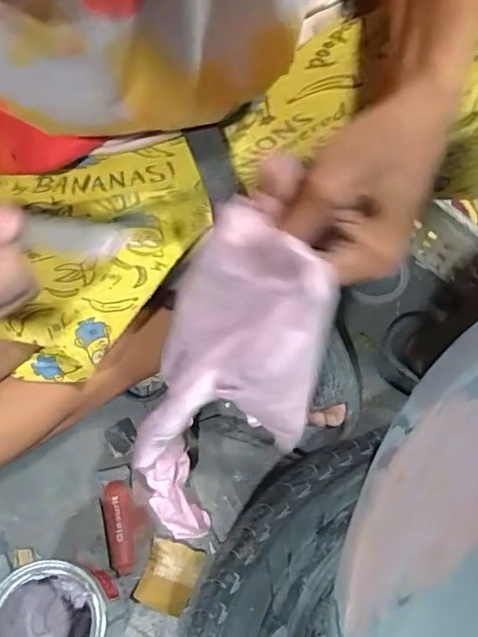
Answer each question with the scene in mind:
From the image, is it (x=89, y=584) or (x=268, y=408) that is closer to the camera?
(x=268, y=408)

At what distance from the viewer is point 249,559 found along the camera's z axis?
1.387ft

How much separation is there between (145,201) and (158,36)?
0.459 feet

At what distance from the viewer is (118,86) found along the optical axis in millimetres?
263

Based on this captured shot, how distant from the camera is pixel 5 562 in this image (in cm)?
53.3

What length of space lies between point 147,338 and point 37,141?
0.658ft

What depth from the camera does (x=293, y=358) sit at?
321 millimetres

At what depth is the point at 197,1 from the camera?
0.746 feet

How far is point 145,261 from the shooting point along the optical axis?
0.400 m

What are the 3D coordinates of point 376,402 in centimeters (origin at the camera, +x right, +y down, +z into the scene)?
(17.1, 10.7, 64.0)

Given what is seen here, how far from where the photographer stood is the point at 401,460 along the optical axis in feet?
1.292

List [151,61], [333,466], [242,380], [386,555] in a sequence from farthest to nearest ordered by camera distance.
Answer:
[333,466]
[386,555]
[242,380]
[151,61]

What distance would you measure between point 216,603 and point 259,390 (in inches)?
7.96

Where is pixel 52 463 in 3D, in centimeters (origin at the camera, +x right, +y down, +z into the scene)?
(-22.1, 17.3, 59.0)

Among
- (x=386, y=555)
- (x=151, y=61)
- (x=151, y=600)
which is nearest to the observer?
(x=151, y=61)

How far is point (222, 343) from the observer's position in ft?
1.168

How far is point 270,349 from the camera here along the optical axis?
32.1 centimetres

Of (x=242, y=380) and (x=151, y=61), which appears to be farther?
(x=242, y=380)

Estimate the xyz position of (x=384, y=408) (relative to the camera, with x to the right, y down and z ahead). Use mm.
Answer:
(180, 113, 634)

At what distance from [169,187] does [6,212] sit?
0.400ft

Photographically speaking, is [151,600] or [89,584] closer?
[89,584]

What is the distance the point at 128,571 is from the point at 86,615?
59 millimetres

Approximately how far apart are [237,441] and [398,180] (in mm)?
392
